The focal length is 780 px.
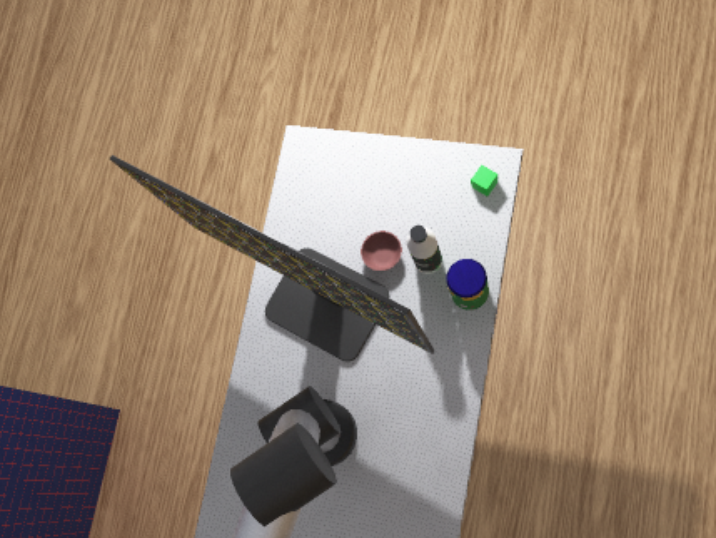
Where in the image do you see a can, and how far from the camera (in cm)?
[468, 284], 141.2 cm

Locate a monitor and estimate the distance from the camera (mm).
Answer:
(292, 298), 1579 mm

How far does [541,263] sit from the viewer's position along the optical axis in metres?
2.41

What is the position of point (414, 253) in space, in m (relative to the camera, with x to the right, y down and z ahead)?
(0.104, -0.029, 1.432)

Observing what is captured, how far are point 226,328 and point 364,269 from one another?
1094mm

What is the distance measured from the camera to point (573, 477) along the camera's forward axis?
2216 millimetres

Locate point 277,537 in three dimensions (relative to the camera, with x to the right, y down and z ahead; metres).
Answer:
(-0.106, 0.352, 1.007)

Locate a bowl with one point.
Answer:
(381, 251)

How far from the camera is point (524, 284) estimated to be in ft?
7.87

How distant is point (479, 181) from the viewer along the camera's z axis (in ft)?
5.04

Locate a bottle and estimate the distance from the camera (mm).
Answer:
(424, 249), 1420 mm

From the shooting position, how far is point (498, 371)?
234.2 cm

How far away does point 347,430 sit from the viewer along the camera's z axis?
4.783 ft

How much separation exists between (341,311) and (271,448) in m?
0.57

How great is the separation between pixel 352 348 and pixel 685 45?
5.508 ft

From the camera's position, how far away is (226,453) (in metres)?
1.53

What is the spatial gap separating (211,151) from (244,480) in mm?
1915

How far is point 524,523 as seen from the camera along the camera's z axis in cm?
220.7
